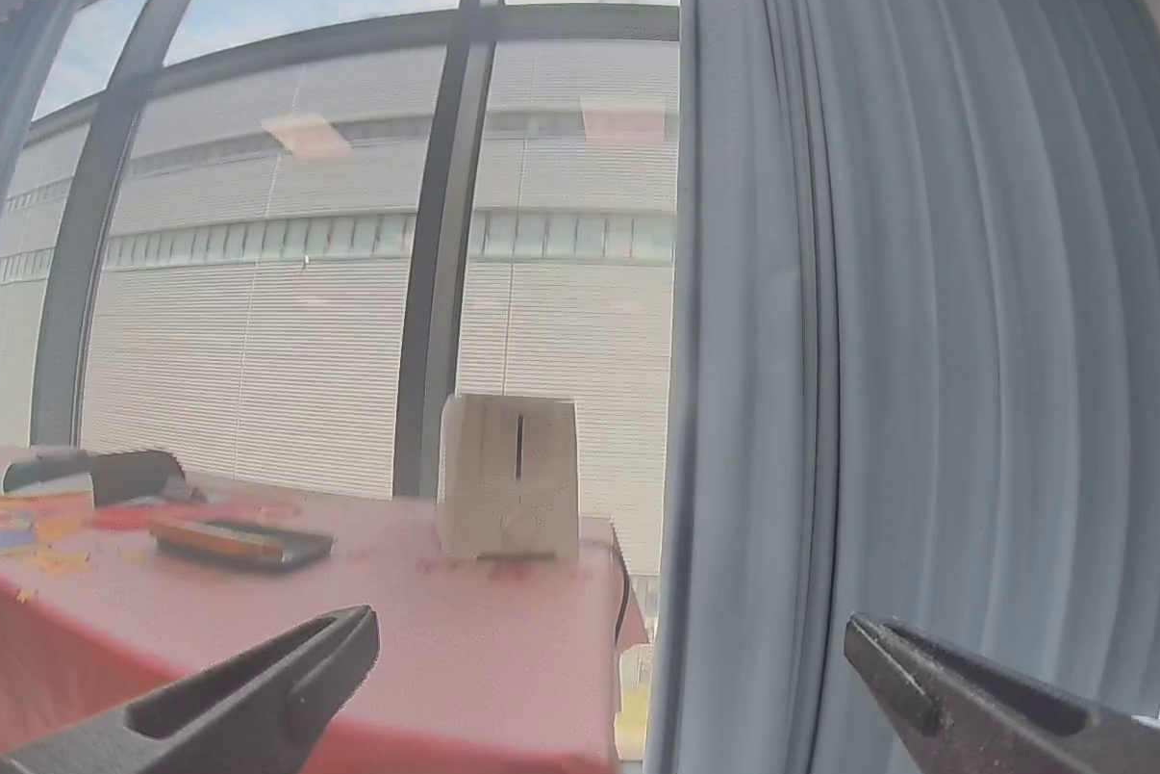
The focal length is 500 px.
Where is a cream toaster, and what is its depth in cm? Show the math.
Pixel: (508, 477)
Opposite edges: (441, 477), (578, 479)
Size in pixels = √((578 - 441)² + (479 - 477)²) = 137 px
True size ≈ 13.5 cm
Distance = focal length × true size / size in pixels = 500 × 13.5 / 137 = 49.3 cm
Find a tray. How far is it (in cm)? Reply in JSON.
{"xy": [299, 549], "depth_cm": 37.8}
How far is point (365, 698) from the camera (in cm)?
19.5
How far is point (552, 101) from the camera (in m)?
1.23
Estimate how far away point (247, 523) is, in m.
0.44
